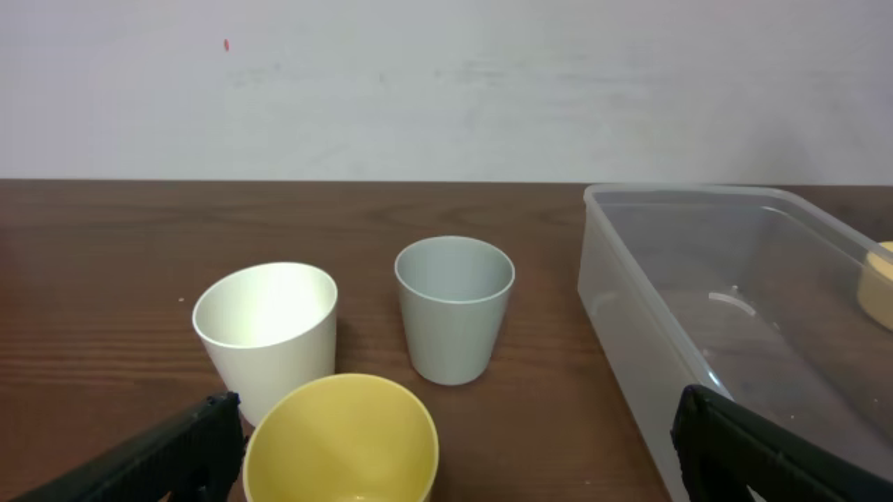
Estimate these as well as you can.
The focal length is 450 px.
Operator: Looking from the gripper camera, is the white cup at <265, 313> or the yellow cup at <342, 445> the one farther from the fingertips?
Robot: the white cup
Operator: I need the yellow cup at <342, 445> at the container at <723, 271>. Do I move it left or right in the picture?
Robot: right
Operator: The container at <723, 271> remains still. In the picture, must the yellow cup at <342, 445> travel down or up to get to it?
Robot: up
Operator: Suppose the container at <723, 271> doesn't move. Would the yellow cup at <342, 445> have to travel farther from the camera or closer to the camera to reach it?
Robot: farther
